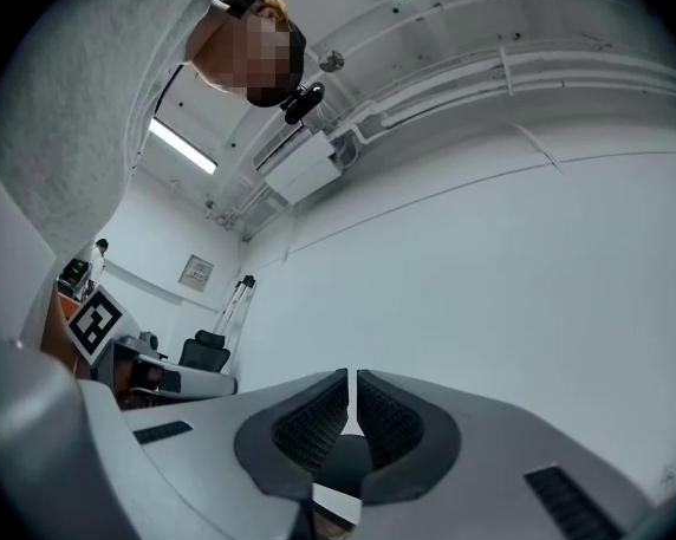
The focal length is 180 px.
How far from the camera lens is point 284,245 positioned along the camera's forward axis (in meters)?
2.17

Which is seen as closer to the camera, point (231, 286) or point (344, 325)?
point (344, 325)

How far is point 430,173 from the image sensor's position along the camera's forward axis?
1.19 m

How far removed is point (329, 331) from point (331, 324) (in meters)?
0.05

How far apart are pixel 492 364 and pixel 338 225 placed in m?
1.47

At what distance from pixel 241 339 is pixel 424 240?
82.18 inches

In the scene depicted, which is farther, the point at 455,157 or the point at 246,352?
the point at 246,352

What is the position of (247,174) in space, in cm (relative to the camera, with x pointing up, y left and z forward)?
(124.8, 117.5, 207.1)

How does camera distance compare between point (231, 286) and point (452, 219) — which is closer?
point (452, 219)

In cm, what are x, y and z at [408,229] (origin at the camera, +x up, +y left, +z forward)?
(26.0, -44.4, 107.9)

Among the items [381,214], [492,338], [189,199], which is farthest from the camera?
[189,199]

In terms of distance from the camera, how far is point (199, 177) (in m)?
2.10

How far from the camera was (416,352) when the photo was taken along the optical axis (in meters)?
0.71

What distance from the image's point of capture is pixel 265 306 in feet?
5.94

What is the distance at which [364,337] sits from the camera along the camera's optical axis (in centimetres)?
92.8

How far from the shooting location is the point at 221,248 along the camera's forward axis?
294.6 centimetres

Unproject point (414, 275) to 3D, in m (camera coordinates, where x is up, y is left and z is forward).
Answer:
(-0.029, -0.407, 0.906)

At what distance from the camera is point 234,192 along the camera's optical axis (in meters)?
2.33

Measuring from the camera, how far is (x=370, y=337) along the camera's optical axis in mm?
905

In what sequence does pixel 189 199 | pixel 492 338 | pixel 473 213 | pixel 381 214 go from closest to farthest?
pixel 492 338
pixel 473 213
pixel 381 214
pixel 189 199

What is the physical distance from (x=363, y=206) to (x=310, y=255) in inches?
26.02

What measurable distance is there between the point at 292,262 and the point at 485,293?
164.9 cm

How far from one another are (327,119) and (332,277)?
1539 mm
